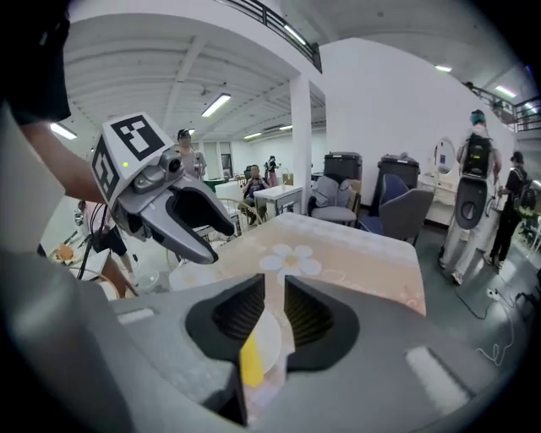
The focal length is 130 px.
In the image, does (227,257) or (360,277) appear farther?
(227,257)

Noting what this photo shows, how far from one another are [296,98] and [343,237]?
88.44 inches

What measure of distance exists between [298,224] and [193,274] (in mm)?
470

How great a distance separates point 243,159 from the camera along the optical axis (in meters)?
5.443

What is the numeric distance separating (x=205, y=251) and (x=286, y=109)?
4842 mm

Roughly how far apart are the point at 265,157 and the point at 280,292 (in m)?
6.122

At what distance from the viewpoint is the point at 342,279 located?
0.961ft

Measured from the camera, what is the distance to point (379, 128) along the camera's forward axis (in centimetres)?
162.7

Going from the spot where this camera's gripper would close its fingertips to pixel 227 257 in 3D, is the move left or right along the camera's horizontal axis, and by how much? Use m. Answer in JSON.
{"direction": "left", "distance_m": 0.150}

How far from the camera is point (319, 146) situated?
4.793 m

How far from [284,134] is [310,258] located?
5718 millimetres

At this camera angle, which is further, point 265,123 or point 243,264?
point 265,123

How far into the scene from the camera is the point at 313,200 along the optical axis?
121.9 cm

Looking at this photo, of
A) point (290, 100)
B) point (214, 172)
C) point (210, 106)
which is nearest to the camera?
point (210, 106)

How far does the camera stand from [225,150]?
512.5 cm

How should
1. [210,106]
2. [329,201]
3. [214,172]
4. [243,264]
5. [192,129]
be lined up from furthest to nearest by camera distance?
[214,172], [192,129], [210,106], [329,201], [243,264]

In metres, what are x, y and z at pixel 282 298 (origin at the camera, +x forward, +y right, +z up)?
(0.265, 0.020, -0.198)

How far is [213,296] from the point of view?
0.212 feet

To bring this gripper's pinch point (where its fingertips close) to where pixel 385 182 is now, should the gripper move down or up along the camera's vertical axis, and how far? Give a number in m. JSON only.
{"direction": "up", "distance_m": 0.392}

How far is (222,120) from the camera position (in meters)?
3.671

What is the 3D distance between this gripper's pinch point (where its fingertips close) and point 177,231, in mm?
95

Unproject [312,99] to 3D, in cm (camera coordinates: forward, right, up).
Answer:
(268.5, 103.1, 308.3)

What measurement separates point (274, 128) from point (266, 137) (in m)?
0.553

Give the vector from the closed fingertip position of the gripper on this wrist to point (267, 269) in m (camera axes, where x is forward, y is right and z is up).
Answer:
(0.246, -0.012, -0.110)

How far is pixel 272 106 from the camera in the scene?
3180 mm

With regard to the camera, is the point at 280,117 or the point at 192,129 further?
the point at 280,117

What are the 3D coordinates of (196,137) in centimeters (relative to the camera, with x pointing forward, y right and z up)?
(463.2, -343.2, 335.8)
